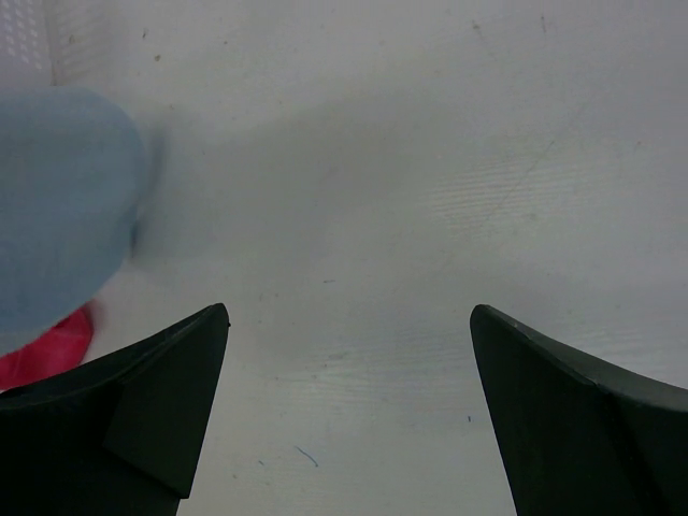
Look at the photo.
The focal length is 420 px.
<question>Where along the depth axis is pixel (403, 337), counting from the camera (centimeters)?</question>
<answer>About 31.1 cm.</answer>
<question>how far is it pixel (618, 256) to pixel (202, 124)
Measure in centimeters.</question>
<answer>Roughly 33.1 cm.</answer>
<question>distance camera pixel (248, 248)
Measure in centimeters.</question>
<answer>Around 34.9 cm.</answer>
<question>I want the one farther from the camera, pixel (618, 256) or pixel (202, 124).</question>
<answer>Pixel (202, 124) is further.</answer>
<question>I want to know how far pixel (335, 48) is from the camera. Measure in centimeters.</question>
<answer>31.7 cm or so.</answer>
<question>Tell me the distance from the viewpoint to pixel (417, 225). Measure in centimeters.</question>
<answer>30.3 cm, roughly.</answer>
